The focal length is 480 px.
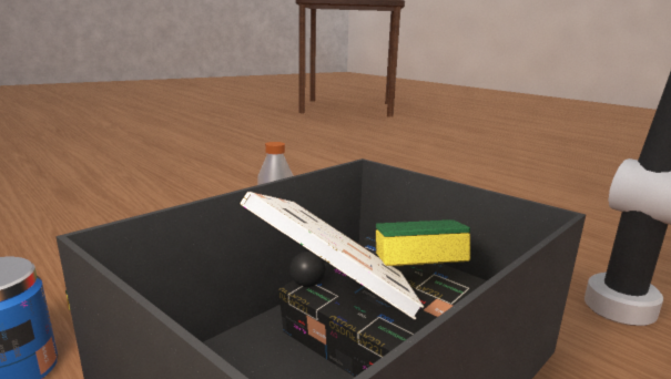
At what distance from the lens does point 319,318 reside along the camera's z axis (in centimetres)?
49.9

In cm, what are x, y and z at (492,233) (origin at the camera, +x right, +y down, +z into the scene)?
(18.5, 5.2, 56.0)

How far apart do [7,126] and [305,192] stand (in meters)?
1.51

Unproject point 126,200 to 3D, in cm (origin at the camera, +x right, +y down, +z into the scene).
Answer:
(-42.8, 2.3, 98.9)

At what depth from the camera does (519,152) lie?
59.04 inches

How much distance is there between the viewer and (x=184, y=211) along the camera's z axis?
0.48 metres

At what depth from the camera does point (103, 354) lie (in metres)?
0.39

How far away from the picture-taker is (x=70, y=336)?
0.55 metres

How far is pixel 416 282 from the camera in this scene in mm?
538

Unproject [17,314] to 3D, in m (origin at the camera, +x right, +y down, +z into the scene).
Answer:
(-0.293, 0.115, 0.439)

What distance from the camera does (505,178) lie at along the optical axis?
3.982 feet

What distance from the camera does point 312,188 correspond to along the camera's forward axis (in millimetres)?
613

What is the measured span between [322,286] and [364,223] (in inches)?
7.12

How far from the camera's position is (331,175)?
2.078 feet
